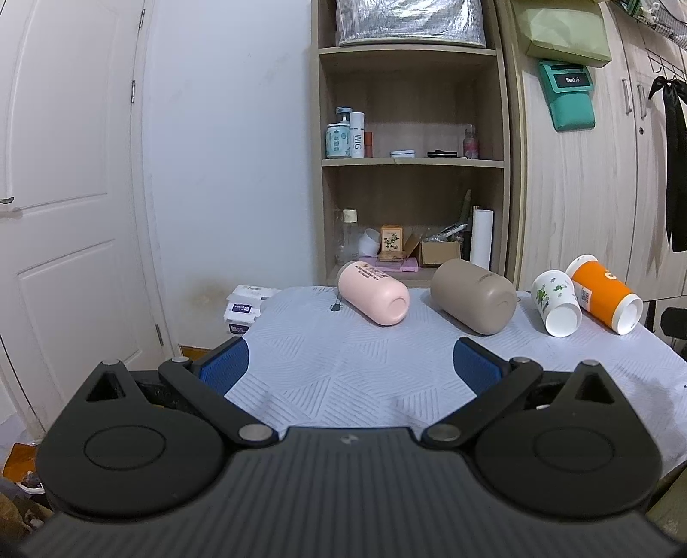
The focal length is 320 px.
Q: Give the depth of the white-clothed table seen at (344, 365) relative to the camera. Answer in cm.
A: 31.9 cm from the camera.
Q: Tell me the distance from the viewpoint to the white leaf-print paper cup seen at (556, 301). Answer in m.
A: It's 0.338 m away.
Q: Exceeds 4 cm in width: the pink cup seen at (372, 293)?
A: yes
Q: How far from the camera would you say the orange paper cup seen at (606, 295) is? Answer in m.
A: 0.343 m, roughly.
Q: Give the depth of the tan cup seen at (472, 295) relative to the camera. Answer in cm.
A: It's roughly 35.6 cm from the lens.
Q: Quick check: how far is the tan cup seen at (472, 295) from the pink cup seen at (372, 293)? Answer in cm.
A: I'd say 12.2 cm.
